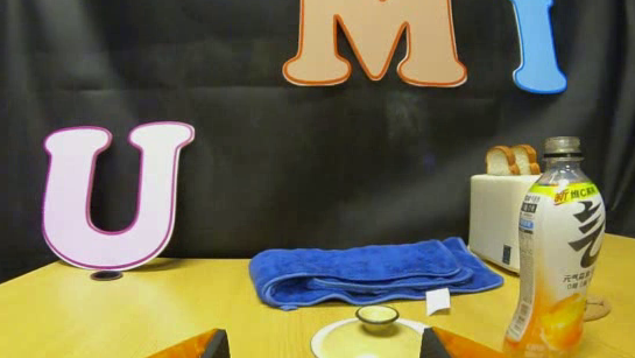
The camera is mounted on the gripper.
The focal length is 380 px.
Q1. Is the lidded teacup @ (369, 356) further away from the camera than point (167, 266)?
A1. nope

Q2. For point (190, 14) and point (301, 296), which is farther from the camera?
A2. point (190, 14)

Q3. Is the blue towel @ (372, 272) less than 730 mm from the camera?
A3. yep

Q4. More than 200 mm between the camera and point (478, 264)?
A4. yep

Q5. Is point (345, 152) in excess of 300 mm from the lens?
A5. yep

